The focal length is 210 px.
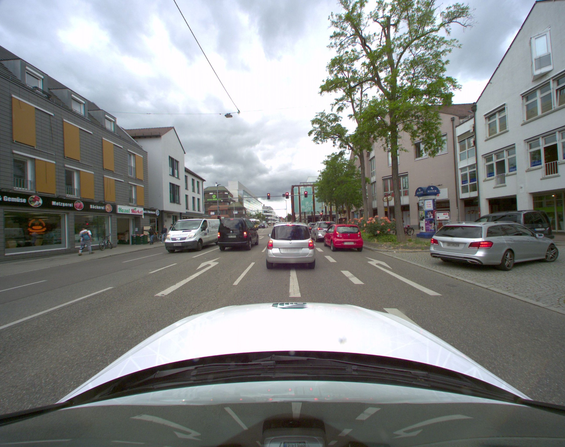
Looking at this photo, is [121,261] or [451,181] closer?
[121,261]

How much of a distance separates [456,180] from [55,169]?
1334 inches

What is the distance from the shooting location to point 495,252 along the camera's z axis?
6.23 metres

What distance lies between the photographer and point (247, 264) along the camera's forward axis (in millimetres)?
7841

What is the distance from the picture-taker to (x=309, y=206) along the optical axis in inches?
2556

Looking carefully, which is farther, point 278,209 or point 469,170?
point 278,209

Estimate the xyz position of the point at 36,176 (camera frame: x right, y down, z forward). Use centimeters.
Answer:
(-1370, -246, 1160)

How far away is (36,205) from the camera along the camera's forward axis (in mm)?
11455

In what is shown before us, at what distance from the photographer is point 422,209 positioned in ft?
56.4

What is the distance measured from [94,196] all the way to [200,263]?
41.5 feet

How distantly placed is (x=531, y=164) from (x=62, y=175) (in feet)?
104

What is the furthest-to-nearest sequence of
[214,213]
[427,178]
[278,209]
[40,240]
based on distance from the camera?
[214,213] → [278,209] → [427,178] → [40,240]

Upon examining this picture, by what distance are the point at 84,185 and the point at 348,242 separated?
57.7 ft

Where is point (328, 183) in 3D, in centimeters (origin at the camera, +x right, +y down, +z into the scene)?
(482, -433, 2413)

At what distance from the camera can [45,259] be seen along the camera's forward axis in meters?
11.7

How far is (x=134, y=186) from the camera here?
19.2 m

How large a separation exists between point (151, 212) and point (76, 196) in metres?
7.31

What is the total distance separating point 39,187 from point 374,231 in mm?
20000

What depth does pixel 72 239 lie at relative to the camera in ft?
44.0

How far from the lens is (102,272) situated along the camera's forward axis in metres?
7.26

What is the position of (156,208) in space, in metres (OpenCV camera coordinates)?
(-14.37, -1.50, 23.41)

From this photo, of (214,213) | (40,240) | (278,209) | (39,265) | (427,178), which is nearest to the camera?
(39,265)

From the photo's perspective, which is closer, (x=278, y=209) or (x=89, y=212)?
(x=89, y=212)
